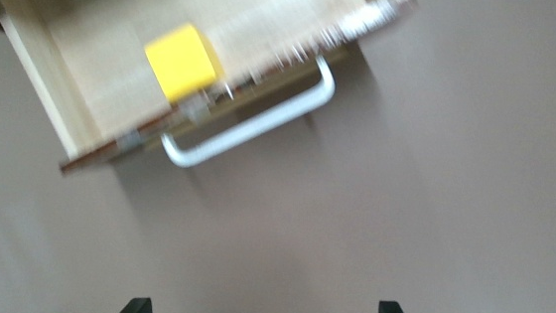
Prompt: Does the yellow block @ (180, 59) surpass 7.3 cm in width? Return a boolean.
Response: false

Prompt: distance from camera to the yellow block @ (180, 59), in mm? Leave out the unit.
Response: 325

